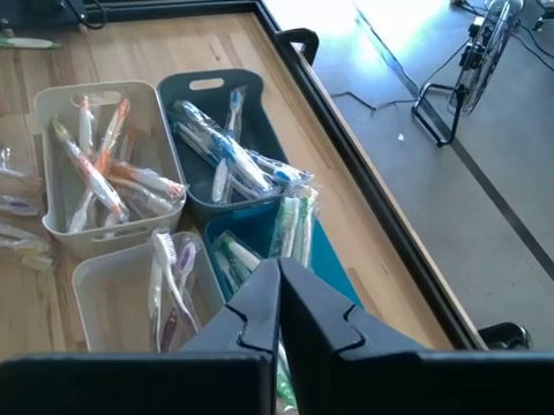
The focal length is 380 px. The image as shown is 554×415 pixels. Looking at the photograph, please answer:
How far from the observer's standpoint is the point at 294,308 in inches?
3.26

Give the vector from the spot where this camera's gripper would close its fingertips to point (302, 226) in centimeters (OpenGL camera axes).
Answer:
(2.5, -0.2, -28.5)

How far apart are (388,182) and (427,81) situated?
2.751ft

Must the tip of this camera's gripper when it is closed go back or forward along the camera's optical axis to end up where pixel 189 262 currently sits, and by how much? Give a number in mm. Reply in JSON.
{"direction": "forward", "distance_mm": 251}

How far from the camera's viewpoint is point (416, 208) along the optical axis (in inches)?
65.73

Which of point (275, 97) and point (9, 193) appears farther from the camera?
point (275, 97)

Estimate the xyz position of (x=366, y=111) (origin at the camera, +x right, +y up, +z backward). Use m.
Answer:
(0.450, 0.489, -1.932)

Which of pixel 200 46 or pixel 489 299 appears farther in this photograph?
pixel 489 299

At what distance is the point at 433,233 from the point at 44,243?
1530 millimetres

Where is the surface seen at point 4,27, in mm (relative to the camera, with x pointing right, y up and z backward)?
(-410, 272, -523)

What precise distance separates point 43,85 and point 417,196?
1.53 meters

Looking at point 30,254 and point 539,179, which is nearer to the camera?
point 30,254

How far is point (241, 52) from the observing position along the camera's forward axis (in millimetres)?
639

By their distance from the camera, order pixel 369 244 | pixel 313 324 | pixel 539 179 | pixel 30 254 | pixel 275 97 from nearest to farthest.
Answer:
1. pixel 313 324
2. pixel 30 254
3. pixel 369 244
4. pixel 275 97
5. pixel 539 179

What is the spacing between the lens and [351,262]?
0.48 m

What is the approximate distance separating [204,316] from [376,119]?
174.4 centimetres

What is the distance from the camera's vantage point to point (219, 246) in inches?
15.77

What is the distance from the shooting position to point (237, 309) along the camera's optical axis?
0.07 m

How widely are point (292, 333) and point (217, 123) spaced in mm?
461

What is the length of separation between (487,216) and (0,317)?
72.53 inches

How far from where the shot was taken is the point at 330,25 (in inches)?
89.12

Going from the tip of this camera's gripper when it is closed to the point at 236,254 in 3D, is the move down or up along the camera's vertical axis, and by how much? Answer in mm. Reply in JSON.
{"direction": "down", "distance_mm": 31}

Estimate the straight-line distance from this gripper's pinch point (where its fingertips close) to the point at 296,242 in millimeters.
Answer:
283

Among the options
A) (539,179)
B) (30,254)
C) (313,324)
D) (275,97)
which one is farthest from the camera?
(539,179)

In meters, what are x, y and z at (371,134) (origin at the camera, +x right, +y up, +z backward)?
(0.452, 0.356, -1.849)

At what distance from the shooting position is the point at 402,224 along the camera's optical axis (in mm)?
513

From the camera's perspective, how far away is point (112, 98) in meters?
0.44
